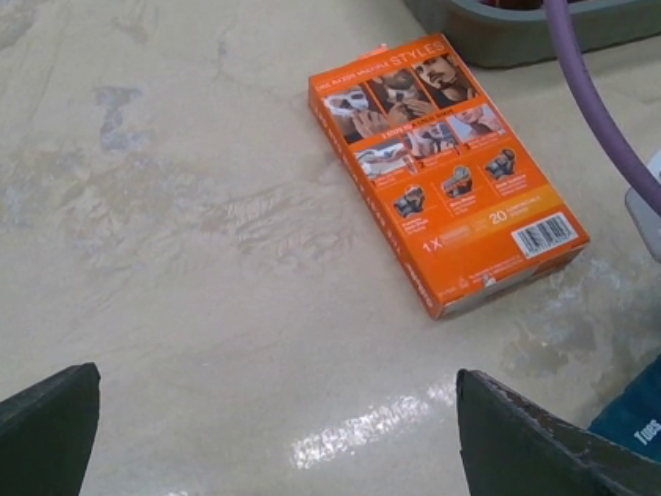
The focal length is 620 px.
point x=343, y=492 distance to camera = 30.7 cm.
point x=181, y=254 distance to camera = 36.6 cm.
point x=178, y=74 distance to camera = 43.1 cm.
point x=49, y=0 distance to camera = 46.1 cm.
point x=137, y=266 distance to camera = 36.1 cm.
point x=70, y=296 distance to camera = 35.1 cm.
